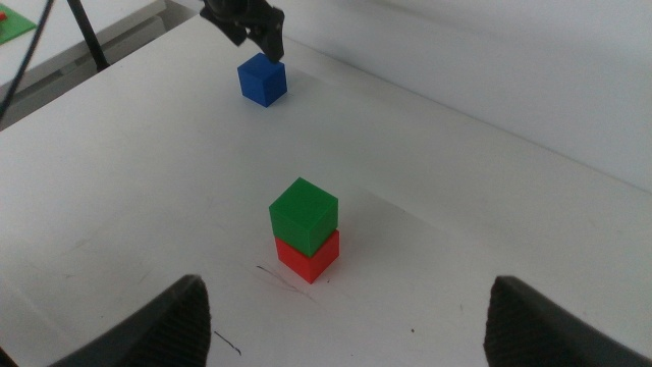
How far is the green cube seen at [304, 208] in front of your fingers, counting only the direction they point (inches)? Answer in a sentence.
Ignoring sideways offset, the green cube seen at [304, 208] is ahead of the fingertips along the approach axis by 12.3 inches.
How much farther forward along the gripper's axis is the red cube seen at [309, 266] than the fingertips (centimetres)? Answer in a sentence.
Projected onto the approach axis, the distance from the fingertips to the red cube seen at [309, 266] comes to 32.6 centimetres.
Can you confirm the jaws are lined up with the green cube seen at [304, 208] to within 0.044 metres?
No
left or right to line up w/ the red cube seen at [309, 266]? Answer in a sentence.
For alignment with the red cube seen at [309, 266], the direction of travel is left.
